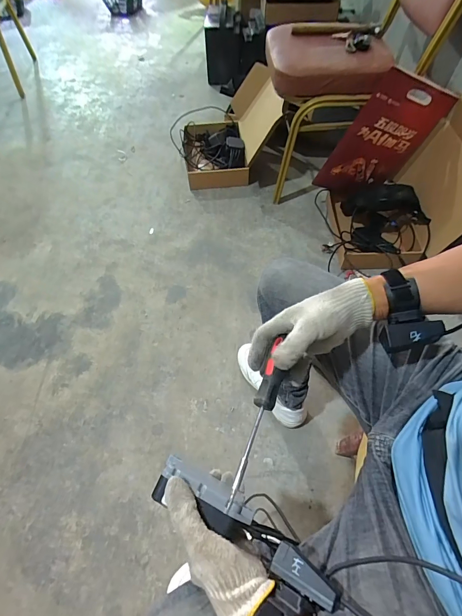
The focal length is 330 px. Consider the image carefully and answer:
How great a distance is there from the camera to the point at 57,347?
100.6cm

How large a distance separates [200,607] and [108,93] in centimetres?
185.5

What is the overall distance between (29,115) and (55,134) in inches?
8.21

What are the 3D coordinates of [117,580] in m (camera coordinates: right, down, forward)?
(-0.252, 0.605, 0.721)

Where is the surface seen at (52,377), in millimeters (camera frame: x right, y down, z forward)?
(-524, 203, 956)

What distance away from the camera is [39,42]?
1.69m

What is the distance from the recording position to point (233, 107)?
1.27m

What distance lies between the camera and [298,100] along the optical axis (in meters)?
0.97

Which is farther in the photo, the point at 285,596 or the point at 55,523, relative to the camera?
the point at 55,523

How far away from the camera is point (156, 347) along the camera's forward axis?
1002mm

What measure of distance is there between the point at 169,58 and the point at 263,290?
1510mm

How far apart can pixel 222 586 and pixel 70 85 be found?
6.552 feet

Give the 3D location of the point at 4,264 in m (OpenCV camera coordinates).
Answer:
(-0.799, -0.153, 1.148)

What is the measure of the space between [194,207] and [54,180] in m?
0.61

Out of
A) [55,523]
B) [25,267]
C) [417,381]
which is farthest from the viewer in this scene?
[25,267]

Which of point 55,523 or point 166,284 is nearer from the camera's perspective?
point 55,523

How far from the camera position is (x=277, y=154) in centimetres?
134.5

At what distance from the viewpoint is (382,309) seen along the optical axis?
0.41m

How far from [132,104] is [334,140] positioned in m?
0.91

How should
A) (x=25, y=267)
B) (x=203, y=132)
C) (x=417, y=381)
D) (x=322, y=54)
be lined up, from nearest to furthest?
(x=417, y=381) < (x=322, y=54) < (x=25, y=267) < (x=203, y=132)

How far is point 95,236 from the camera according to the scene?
1217mm

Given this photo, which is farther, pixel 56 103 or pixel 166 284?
pixel 56 103

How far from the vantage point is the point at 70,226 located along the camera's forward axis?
1.24 meters
